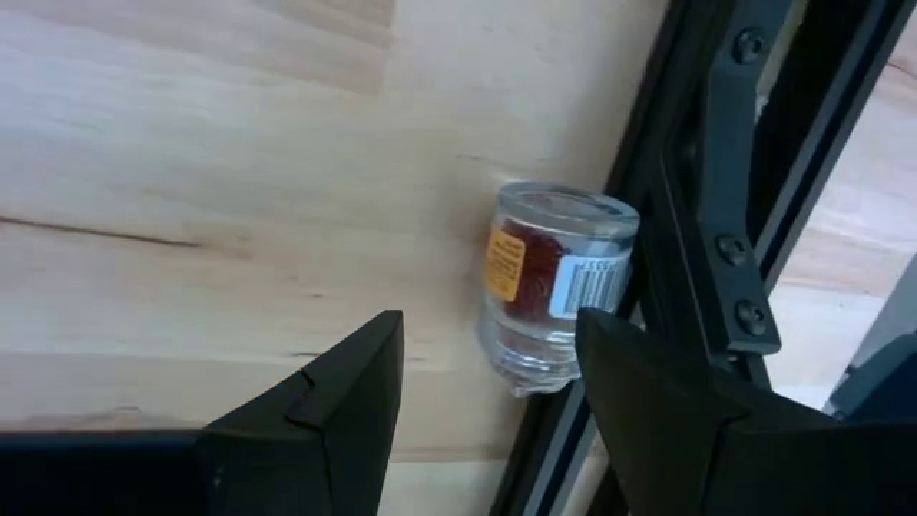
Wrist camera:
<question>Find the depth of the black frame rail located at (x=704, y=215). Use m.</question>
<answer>0.132 metres.</answer>
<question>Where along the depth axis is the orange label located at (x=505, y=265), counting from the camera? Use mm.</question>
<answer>139 millimetres.</answer>
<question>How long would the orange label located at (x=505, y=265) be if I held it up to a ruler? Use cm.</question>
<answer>1.9 centimetres.</answer>
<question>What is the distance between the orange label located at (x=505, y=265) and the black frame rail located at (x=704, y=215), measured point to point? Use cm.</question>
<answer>5.8 centimetres.</answer>
